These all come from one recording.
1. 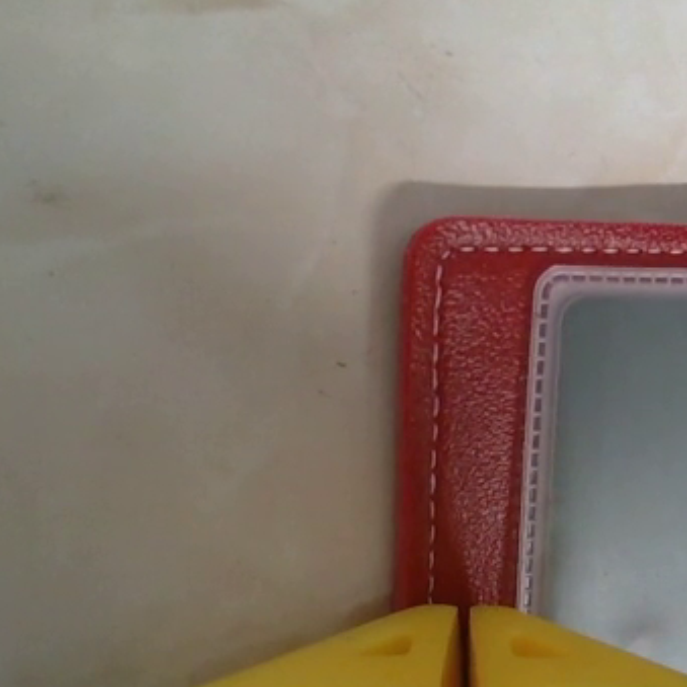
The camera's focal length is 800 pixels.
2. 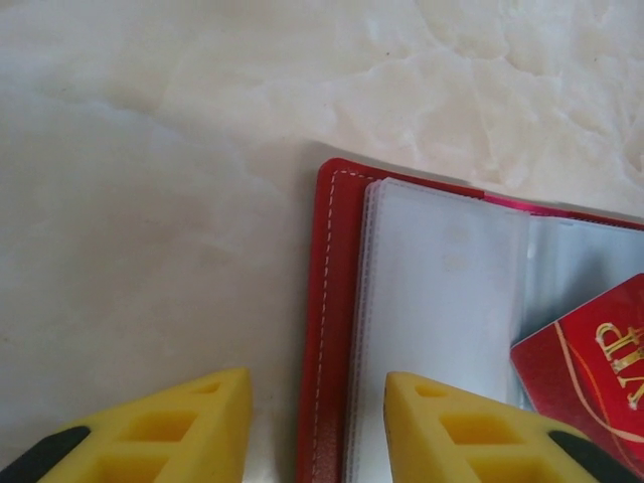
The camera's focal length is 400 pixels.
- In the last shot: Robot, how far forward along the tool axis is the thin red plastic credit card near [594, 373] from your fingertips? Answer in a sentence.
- For the fingertips to be even with the thin red plastic credit card near [594, 373], the arm must advance 0.025 m.
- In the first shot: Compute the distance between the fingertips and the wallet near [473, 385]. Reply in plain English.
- Straight-line range from the fingertips to the wallet near [473, 385]: 0.031 m.
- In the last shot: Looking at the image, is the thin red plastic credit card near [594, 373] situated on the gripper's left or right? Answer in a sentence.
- For alignment with the thin red plastic credit card near [594, 373], the direction of travel is right.
